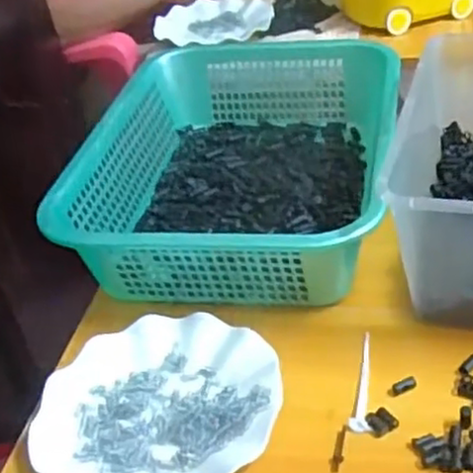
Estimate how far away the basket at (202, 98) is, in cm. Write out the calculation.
Endpoints: (37, 209), (384, 209)
Real size: about 36.1 cm
Size in pixels = 384 - 37 = 347 px
Focal length: about 710 px
Distance = focal length * real size / size in pixels = 710 * 36.1 / 347 = 73.9 cm
